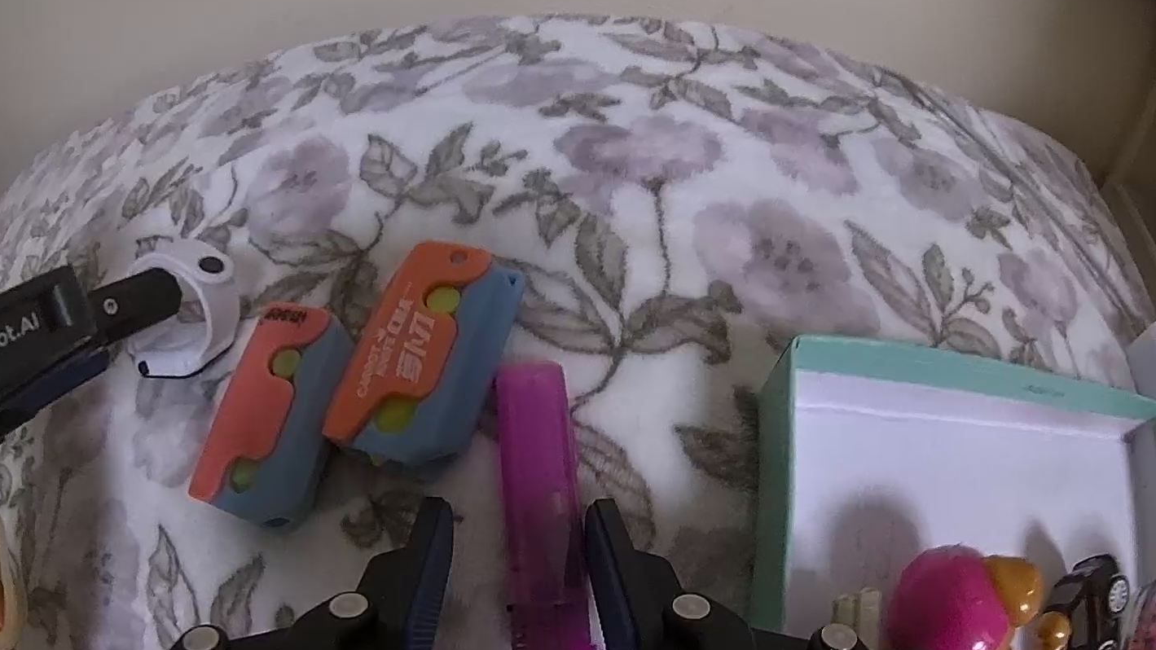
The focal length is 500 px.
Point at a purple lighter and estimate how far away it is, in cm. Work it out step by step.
Position in the image: (543, 507)
Edge pixels: (503, 514), (580, 506)
Size in the image = sqrt((580 - 503)^2 + (514 - 506)^2) = 77 px
Actual size ≈ 1.9 cm
Depth = focal length * actual size / size in the image = 500 * 1.9 / 77 = 12.3 cm
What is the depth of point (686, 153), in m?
0.186
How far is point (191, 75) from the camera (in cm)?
35.2
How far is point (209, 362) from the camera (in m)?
0.171
